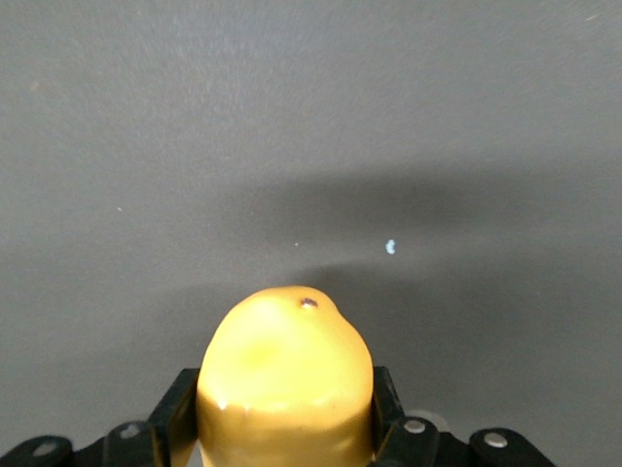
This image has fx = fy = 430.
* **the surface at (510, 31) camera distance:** 18cm.
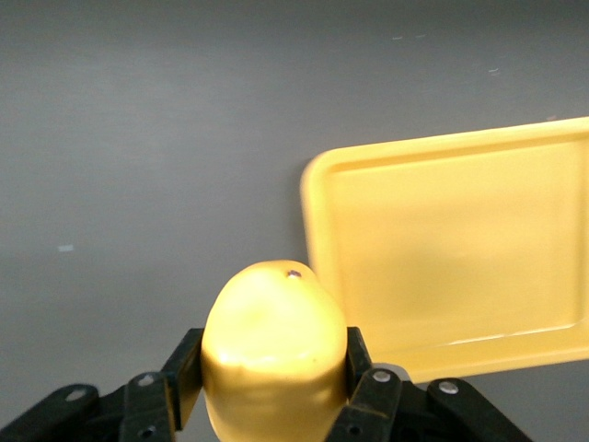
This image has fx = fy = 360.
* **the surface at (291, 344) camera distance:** 12cm.
